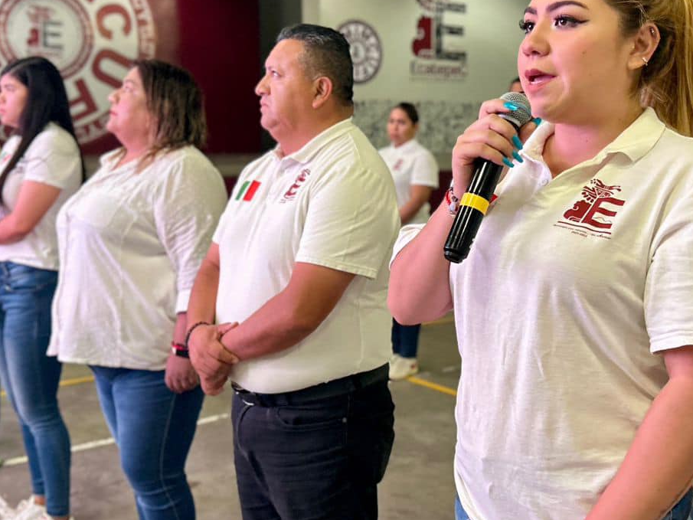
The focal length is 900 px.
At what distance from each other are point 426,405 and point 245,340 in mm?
2643

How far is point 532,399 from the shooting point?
111 centimetres

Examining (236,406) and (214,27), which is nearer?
(236,406)

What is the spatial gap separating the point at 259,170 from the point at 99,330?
64 cm

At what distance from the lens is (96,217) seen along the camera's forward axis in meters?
2.34

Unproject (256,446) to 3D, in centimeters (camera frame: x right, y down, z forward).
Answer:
(-19, 39, 192)

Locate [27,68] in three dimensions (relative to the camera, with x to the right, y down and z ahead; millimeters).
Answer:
(-1035, -623, 2936)

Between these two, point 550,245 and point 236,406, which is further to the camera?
point 236,406

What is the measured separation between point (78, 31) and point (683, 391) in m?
12.9

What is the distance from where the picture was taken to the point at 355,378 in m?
1.95

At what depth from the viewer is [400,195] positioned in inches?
196

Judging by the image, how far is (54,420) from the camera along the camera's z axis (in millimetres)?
2882

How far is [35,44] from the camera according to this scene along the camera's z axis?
41.0 ft

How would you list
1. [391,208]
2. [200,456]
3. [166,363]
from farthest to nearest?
[200,456] → [166,363] → [391,208]

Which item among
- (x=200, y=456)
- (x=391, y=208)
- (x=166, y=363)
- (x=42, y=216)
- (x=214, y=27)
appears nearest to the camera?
(x=391, y=208)

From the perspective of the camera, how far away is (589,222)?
1039mm

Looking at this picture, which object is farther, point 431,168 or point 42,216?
point 431,168

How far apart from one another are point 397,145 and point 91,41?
901cm

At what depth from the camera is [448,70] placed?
14695 millimetres

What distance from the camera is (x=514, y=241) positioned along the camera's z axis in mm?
1094

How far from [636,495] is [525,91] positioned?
490mm

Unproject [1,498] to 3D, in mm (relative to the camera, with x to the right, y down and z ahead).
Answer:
(-1246, 859, 3315)

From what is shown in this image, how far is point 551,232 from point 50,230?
221 cm
